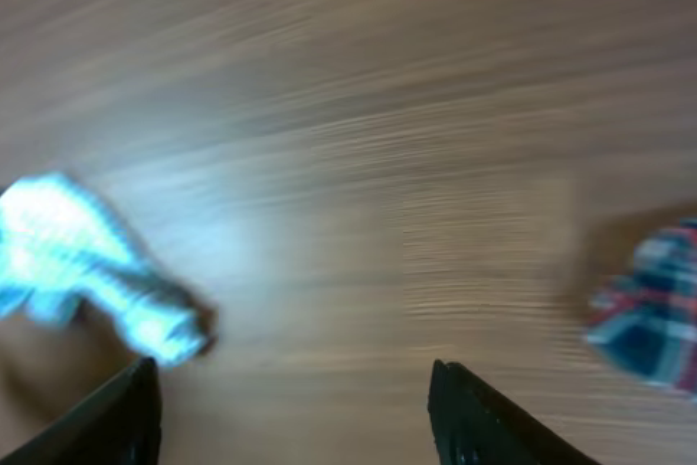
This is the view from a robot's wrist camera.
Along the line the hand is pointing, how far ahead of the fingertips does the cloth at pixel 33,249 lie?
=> 24.2 cm
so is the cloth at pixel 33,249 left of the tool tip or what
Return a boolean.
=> True
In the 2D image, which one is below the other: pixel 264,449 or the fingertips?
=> Pixel 264,449
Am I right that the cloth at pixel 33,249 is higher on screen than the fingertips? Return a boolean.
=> True
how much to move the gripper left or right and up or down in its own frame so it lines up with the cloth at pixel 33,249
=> 21.4 cm left / 10.7 cm down
